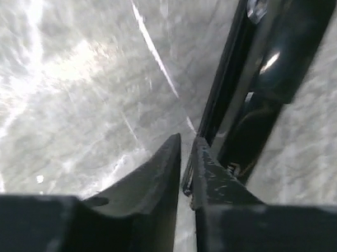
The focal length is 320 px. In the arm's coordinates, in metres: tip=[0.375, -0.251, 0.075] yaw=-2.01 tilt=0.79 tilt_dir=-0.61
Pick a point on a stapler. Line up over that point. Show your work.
Stapler: at (271, 62)
Spot straight below the gripper: (175, 121)
Error right in the picture: about 0.039 m
Error up in the picture: about 0.038 m
Picture right, in the arm's axes = (cos(yaw), sin(yaw)) = (cos(-2.01), sin(-2.01)) = (-0.425, -0.905)
Picture up, in the arm's axes = (-sin(yaw), cos(yaw)) = (0.905, -0.425)
Move = error right * picture right + error up * picture up = 0.039 * (-0.425, -0.905) + 0.038 * (0.905, -0.425) = (0.018, -0.051) m
New position = tip + move = (0.375, -0.251) + (0.018, -0.051) = (0.393, -0.302) m
Length of the move = sqrt(0.018^2 + (-0.051)^2) = 0.054 m
Lined up already (within 0.02 m)? 0.054 >= 0.02, so no
